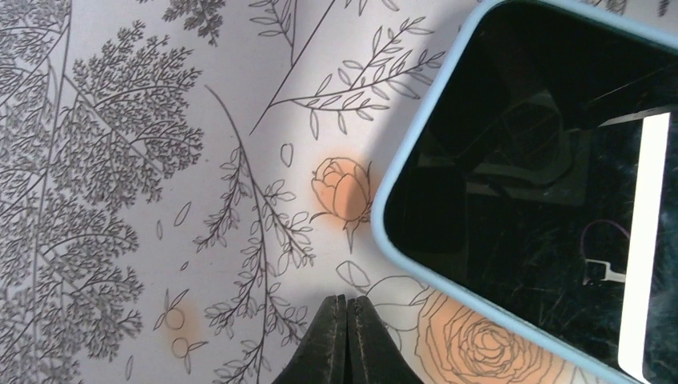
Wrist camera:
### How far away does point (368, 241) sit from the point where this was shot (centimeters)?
Looks like 9.8 cm.

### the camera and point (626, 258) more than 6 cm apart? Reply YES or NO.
YES

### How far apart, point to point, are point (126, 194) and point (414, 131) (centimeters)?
Looks like 9.4 cm.

